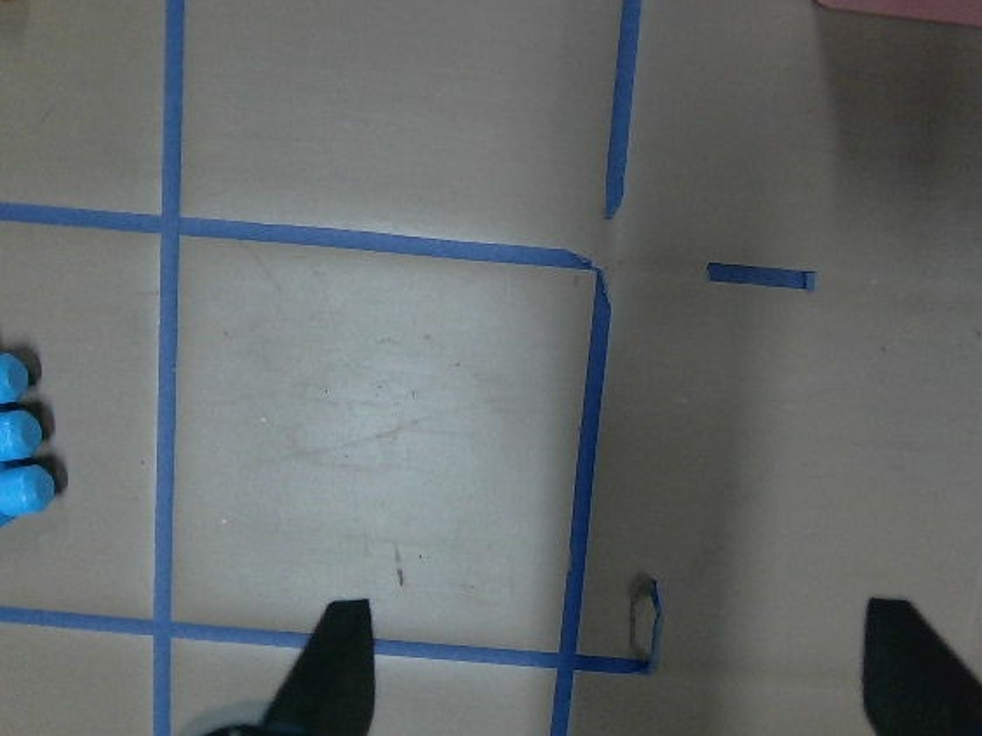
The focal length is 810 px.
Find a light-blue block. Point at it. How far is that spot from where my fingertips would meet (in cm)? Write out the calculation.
Where the fingertips would meet: pixel (624, 611), depth ≈ 16.0 cm
Light-blue block: pixel (21, 432), depth ≈ 43.5 cm
Forward = object depth − fingertip depth = 43.5 − 16.0 = 27.5 cm
Right of the fingertips ≈ -30.4 cm
Down from the fingertips ≈ 0.2 cm
Total distance = √(forward² + right² + down²) = √(27.5² + (-30.4)² + 0.2²) = 41.0 cm
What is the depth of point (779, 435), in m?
0.46
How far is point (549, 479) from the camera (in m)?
0.47
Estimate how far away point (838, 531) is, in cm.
47.0
